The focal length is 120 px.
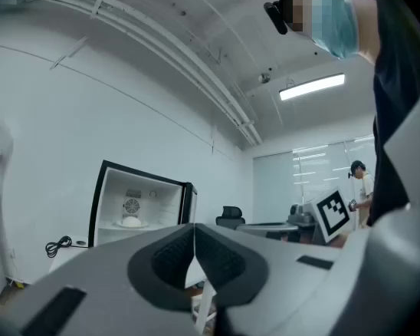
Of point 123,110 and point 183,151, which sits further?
point 183,151

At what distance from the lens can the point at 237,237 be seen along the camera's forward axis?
7.7 centimetres

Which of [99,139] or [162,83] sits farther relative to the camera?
[162,83]

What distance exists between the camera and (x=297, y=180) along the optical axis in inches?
87.19

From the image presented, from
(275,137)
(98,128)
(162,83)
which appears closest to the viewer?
(98,128)

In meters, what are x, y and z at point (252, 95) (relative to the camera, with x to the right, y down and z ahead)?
(0.941, -1.564, 2.244)

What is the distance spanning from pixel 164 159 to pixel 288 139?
2.733m

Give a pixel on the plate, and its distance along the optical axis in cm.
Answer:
(141, 225), 45.9 cm

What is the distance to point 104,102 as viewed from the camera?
30.11 inches

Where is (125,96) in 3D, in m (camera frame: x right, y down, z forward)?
(-0.898, -0.781, 0.936)

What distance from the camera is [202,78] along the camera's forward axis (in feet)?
4.386

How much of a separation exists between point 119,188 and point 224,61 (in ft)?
7.414

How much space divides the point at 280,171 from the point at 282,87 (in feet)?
5.720

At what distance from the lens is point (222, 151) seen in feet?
7.566

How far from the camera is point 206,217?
1.721 m

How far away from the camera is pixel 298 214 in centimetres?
17.5

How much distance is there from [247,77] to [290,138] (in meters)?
1.656

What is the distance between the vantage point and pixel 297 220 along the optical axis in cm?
17.0
